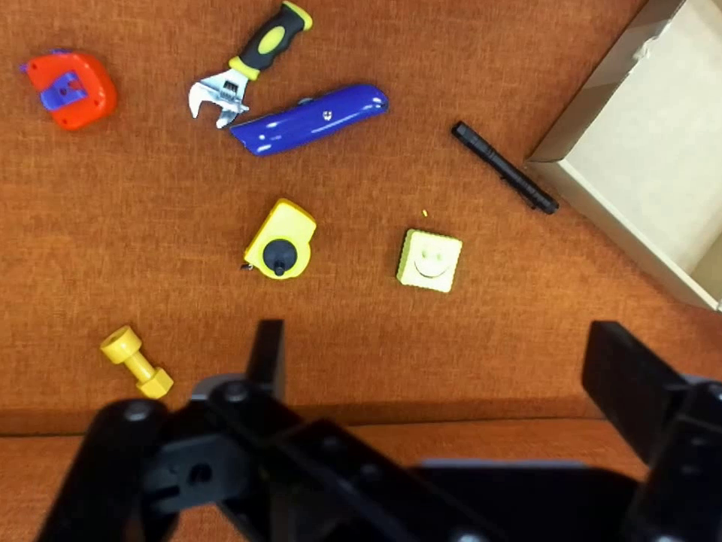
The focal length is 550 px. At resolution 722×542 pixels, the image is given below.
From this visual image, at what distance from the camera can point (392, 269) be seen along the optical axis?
1.739ft

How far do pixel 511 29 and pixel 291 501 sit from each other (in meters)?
0.514

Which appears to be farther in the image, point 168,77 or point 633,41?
point 633,41

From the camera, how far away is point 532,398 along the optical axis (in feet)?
1.939

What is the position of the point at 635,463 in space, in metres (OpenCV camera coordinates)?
(0.257, 0.181, 0.530)

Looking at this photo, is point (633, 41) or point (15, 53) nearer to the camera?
point (15, 53)

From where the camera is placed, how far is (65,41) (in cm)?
43.1

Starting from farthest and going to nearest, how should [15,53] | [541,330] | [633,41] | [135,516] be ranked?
[541,330]
[633,41]
[15,53]
[135,516]

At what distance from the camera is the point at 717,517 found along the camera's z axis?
0.077 m

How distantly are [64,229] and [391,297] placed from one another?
0.975 feet

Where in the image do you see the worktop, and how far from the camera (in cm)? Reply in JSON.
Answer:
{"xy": [4, 248], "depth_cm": 44.7}

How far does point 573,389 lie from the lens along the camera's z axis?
0.601 meters

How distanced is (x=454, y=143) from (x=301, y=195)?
6.00 inches

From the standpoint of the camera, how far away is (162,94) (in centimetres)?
45.6

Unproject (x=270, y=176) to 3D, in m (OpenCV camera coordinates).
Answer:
(-0.081, -0.084, 0.488)

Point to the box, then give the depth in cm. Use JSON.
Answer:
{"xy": [689, 135], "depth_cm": 56.8}

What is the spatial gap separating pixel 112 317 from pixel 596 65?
506mm

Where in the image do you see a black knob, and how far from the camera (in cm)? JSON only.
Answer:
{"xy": [280, 256], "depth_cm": 46.9}

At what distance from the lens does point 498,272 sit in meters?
0.556

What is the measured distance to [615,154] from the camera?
21.75 inches

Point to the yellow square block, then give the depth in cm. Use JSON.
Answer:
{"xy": [429, 260], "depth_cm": 51.6}
